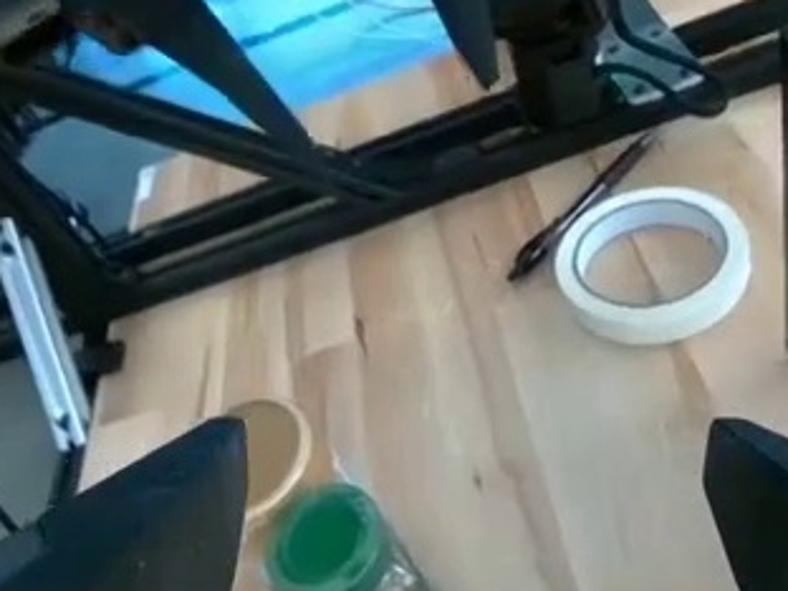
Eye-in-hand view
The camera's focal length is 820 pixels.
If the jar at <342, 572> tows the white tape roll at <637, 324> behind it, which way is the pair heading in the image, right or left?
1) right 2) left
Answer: 2)
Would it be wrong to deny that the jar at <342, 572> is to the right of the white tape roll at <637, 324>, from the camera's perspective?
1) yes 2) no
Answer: 2)
